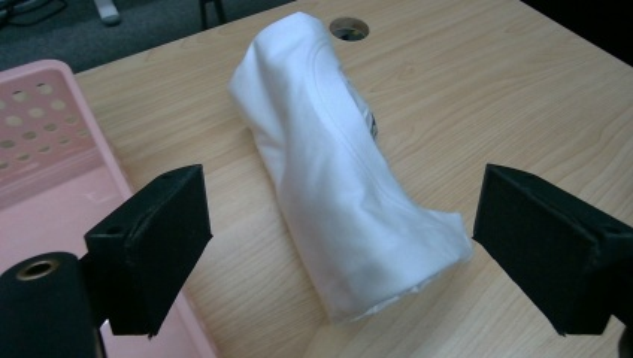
(1) The roll at (336, 179) — depth?
Solution: 0.178 m
(2) Determine whether point (385, 311) is positioned at a distance of less than 0.5 m from the camera.
Solution: yes
(3) Which is at a greater distance from the camera, point (54, 181) or point (530, 249)?
Solution: point (54, 181)
